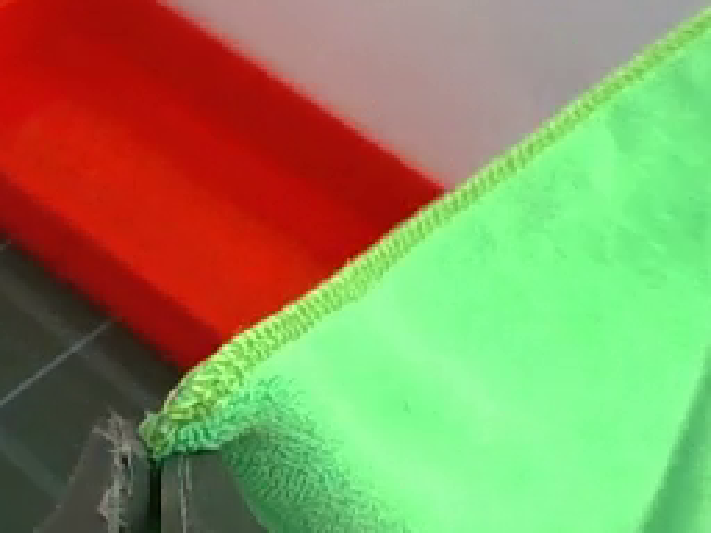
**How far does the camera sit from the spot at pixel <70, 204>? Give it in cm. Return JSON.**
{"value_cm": 90.2}

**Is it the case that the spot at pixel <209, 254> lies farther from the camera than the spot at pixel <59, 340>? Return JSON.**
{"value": true}

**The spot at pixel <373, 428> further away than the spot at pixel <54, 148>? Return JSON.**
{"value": false}

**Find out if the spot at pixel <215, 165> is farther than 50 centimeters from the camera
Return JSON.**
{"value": true}

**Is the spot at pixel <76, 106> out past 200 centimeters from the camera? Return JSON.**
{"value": false}

